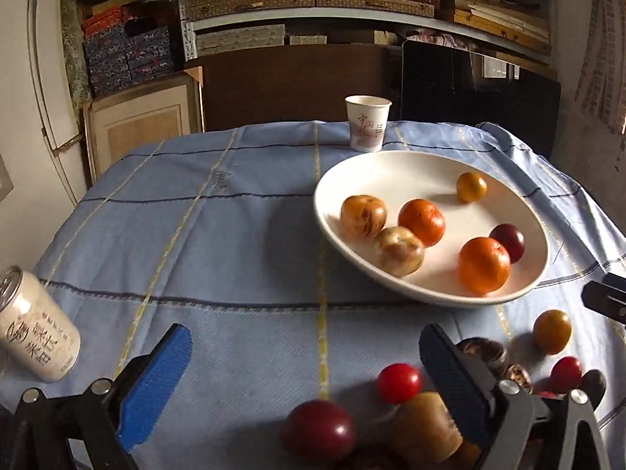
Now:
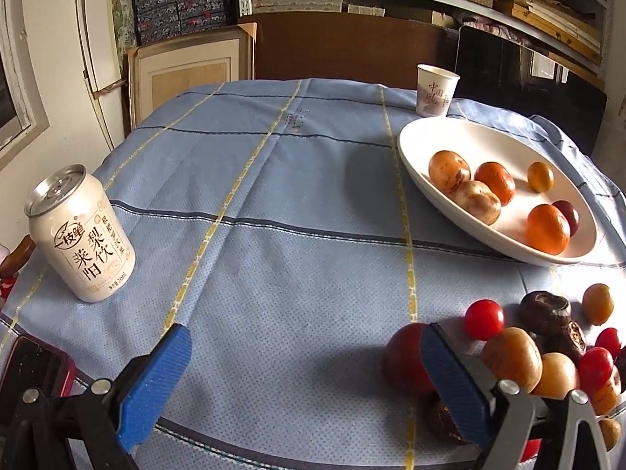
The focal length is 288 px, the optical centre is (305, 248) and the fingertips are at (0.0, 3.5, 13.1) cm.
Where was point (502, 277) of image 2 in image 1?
[431, 326]
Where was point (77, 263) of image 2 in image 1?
[29, 353]
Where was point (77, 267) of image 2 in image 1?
[30, 356]
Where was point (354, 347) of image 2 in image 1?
[262, 420]
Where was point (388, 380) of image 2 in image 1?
[294, 452]
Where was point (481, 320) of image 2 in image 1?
[393, 385]
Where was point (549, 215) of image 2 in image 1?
[482, 251]
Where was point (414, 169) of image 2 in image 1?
[325, 226]
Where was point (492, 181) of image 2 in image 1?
[415, 222]
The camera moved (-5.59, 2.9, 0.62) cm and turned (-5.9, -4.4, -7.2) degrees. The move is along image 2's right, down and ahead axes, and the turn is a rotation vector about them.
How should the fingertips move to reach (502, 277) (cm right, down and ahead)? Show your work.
Same point in image 1: (431, 326)
Lens distortion: too large to triangulate
Depth ~ 19.5 cm
Right of the camera ~ 16.3 cm
Down from the camera ~ 2.4 cm
From the fingertips = (right, down, depth) - fingertips = (16.3, 2.4, 19.5) - (0.0, 3.5, 13.1) = (16.3, -1.1, 6.4) cm
Is that point where the fingertips would close? no
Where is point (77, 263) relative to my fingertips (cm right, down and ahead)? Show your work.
Same point in image 1: (29, 353)
Lens distortion: too large to triangulate
Depth ~ 14.5 cm
Right of the camera ~ -14.9 cm
Down from the camera ~ 1.0 cm
From the fingertips = (right, down, depth) - fingertips = (-14.9, 1.0, 14.5) - (0.0, 3.5, 13.1) = (-14.9, -2.5, 1.4) cm
Is that point where the fingertips would close? no
